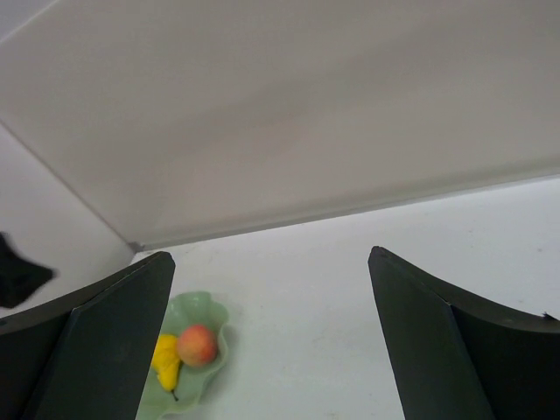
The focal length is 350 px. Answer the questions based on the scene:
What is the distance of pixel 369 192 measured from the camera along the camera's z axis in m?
0.685

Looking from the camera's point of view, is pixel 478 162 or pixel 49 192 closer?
pixel 478 162

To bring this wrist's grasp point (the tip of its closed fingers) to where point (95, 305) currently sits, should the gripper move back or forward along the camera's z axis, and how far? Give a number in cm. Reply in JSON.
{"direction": "back", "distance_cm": 6.0}

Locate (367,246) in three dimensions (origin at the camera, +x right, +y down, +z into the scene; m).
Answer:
(0.156, 0.060, 0.627)

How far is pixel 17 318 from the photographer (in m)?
0.080

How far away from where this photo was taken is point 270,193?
74.3 cm

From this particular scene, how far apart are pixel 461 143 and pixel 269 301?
43.0cm

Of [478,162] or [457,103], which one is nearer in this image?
[457,103]

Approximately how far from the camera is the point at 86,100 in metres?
0.660

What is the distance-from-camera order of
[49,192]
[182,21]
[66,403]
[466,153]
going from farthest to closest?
[49,192] → [466,153] → [182,21] → [66,403]

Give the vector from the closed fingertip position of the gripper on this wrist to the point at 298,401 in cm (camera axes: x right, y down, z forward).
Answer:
(2.9, 24.5, 33.1)

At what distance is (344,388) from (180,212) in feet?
1.860

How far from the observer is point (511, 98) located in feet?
1.638

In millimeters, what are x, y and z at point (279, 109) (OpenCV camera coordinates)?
(-3, -177, 591)

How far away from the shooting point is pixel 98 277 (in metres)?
0.928

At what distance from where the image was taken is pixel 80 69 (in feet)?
2.010

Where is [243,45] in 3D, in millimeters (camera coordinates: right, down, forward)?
(-58, -256, 522)

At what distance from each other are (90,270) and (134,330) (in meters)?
0.930

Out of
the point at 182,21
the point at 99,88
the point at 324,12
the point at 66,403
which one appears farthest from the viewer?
the point at 99,88

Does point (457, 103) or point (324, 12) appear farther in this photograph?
point (457, 103)

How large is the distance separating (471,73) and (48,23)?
66.9 centimetres

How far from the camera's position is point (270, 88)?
566mm

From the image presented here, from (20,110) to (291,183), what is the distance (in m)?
0.590

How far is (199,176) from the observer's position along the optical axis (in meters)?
0.748

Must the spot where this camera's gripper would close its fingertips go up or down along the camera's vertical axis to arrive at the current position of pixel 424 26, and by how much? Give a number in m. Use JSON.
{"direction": "up", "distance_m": 0.268}

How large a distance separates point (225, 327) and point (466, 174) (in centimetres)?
51.5

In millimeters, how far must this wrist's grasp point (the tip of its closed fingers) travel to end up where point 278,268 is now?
539
